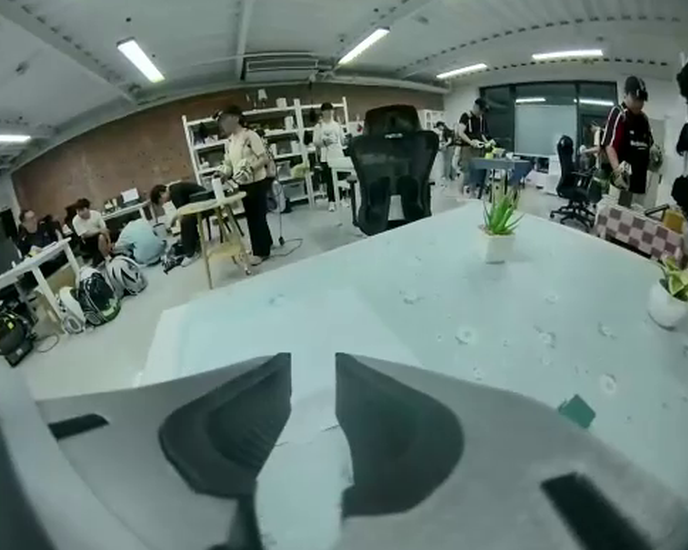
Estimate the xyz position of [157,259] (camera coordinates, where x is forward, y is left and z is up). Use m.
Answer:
(2.112, 2.376, 0.138)

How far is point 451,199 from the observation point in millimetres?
3345

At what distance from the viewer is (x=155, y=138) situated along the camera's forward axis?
2.606 meters

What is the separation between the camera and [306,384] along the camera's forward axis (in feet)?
0.553

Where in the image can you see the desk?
[536, 304]

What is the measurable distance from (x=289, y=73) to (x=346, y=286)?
184.45 inches

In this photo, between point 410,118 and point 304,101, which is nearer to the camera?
point 410,118

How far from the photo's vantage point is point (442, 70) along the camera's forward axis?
341.9cm

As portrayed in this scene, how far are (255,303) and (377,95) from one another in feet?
17.725

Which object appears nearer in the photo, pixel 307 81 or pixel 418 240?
pixel 418 240

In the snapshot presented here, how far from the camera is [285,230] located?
280.4 cm

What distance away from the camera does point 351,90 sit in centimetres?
356.6

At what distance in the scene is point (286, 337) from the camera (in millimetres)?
213

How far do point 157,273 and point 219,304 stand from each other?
253.7 centimetres

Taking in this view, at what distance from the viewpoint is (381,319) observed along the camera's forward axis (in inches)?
9.11

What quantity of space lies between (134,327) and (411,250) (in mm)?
1963

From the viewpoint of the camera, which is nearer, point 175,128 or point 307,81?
point 175,128

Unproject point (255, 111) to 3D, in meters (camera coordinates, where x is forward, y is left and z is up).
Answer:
(2.797, 1.452, 2.787)
